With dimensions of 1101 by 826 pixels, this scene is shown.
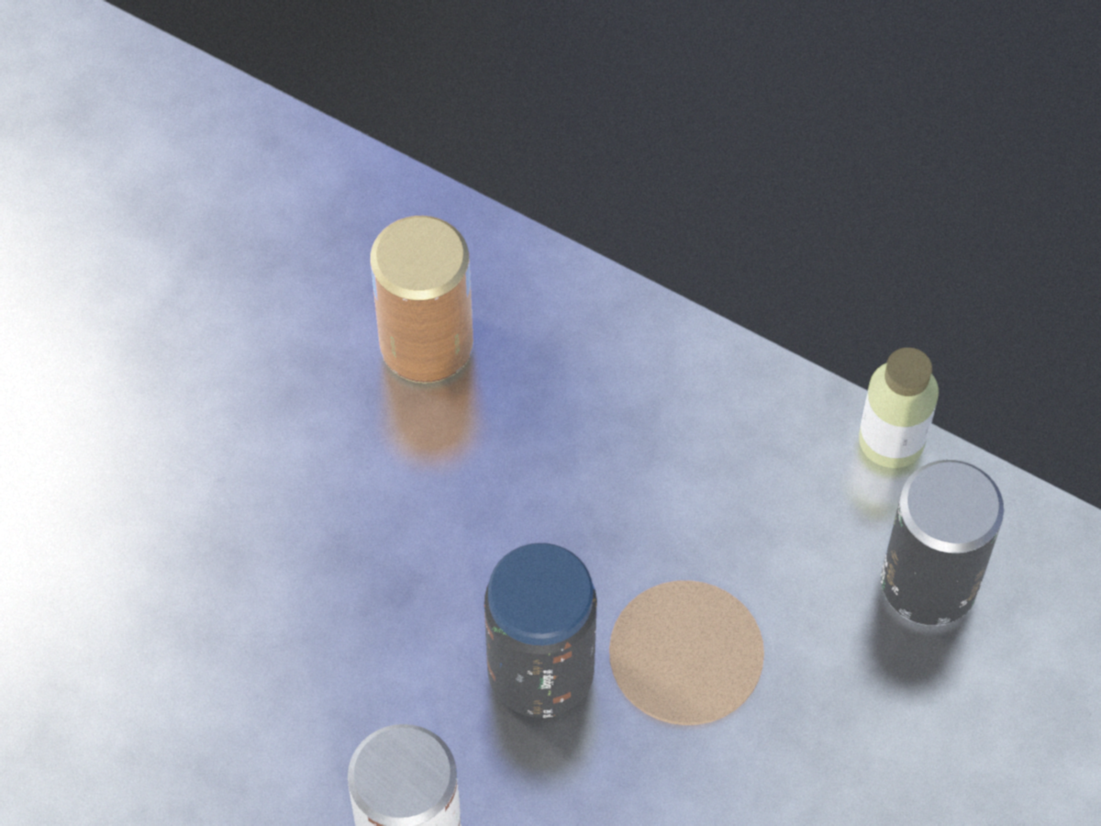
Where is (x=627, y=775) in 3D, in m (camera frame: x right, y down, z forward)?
(0.050, 0.236, 1.767)

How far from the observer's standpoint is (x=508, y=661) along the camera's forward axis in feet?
5.625

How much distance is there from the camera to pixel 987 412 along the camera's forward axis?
2.797 m

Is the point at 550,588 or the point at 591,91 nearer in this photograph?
the point at 550,588

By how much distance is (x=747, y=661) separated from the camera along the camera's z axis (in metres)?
1.802

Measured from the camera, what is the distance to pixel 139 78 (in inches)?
79.95

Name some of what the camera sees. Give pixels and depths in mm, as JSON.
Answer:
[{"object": "coaster", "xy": [686, 652], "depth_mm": 1804}, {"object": "bottle", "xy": [899, 409], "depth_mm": 1810}]

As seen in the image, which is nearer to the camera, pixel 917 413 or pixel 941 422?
pixel 917 413

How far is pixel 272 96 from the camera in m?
2.023

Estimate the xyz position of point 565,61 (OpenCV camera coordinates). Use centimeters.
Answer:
(1.7, -38.8, 300.7)

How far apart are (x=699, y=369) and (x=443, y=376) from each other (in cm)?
18.0

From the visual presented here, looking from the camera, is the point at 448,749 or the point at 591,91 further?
the point at 591,91

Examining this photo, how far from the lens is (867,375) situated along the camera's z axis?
2.817m

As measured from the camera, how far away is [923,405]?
1.811m

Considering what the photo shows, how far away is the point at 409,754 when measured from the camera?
1.644 metres

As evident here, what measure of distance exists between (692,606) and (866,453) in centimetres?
16.9

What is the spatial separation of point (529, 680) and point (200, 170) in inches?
19.68

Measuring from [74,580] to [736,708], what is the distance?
17.84 inches
